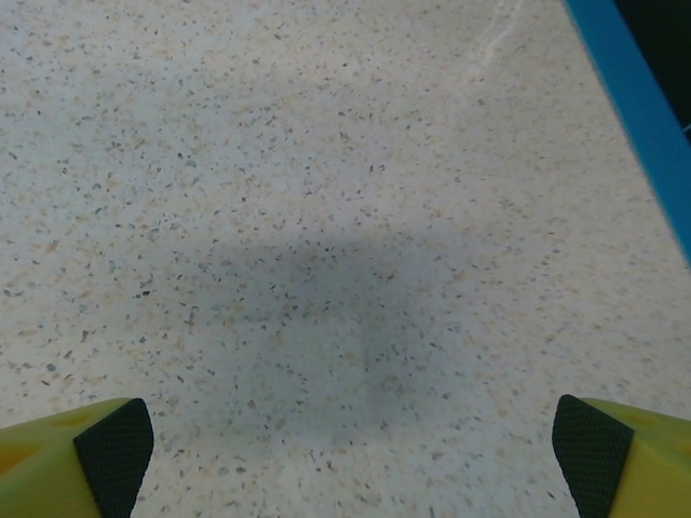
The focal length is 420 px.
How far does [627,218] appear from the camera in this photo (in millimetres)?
271

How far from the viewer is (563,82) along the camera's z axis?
0.31 m

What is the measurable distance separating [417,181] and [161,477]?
0.614 ft

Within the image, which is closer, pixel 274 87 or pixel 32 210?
pixel 32 210

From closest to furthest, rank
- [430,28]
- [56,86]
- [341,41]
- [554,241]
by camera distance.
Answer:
[56,86] < [554,241] < [341,41] < [430,28]

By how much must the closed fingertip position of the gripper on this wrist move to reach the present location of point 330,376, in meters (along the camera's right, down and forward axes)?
(-0.008, 0.015, 0.093)

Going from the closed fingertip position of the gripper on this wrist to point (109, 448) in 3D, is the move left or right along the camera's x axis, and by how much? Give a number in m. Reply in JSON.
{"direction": "left", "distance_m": 0.046}

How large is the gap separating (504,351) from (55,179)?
8.98 inches

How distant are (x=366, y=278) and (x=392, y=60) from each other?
0.16 meters

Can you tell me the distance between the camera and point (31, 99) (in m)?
0.20

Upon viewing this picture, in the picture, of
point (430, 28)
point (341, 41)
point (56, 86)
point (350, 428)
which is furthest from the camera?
point (430, 28)

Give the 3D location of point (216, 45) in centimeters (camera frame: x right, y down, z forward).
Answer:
(-7.6, -12.7, 24.4)

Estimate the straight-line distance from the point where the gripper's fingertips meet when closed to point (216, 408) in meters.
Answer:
0.10

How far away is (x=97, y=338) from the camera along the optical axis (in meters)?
0.17

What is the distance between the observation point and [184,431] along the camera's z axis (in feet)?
0.54

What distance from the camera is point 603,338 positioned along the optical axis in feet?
0.75

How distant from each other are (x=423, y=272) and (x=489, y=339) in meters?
0.05

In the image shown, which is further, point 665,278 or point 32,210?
point 665,278

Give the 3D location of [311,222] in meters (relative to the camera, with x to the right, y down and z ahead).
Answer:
(-0.018, -0.020, 0.214)

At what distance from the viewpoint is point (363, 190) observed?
22.9 centimetres

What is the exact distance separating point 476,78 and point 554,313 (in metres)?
0.17

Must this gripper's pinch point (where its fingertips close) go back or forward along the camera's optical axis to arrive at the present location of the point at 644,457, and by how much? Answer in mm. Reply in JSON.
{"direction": "back", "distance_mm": 27}

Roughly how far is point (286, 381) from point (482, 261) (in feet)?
0.40

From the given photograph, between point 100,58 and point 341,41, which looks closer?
point 100,58

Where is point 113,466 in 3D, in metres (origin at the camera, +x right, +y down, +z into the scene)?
(-0.045, 0.039, 0.080)

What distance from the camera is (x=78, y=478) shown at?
0.230 feet

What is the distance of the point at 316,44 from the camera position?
0.865 feet
